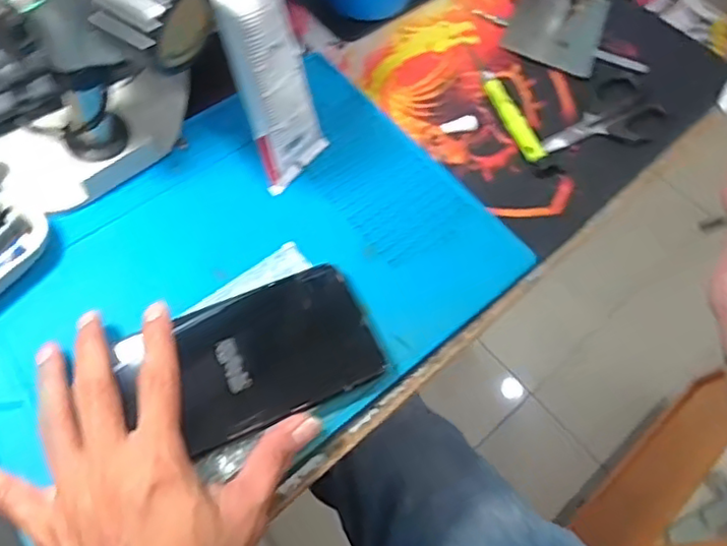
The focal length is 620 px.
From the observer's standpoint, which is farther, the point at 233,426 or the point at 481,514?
the point at 481,514

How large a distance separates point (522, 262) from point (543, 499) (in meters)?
0.897

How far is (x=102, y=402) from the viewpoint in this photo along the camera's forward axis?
12.01 inches

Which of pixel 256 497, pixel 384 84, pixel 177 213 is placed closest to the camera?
pixel 256 497

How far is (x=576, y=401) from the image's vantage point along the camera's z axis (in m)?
1.134

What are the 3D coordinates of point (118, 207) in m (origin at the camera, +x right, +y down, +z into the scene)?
(-0.162, -0.043, 0.391)

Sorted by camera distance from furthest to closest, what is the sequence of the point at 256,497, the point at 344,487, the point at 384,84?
the point at 344,487
the point at 384,84
the point at 256,497

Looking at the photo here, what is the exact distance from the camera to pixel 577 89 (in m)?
0.510

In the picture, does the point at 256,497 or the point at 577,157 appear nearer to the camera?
the point at 256,497

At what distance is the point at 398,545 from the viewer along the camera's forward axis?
20.18 inches

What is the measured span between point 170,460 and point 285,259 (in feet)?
0.477

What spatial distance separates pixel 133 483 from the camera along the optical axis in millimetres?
287

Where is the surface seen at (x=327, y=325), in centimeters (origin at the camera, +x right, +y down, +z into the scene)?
(-2.2, 3.0, 37.3)

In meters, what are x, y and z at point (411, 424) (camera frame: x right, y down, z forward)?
(0.036, 0.122, 0.538)

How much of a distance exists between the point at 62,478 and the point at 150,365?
0.066 meters

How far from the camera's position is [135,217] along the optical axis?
1.290ft

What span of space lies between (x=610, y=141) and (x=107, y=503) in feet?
1.376

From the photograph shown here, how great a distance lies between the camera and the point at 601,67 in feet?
1.728

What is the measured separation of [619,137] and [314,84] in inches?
9.15

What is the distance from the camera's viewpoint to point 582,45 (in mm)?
530

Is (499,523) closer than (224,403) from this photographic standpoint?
No

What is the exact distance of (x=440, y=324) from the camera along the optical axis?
403 millimetres

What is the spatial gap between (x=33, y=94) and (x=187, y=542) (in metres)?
0.252
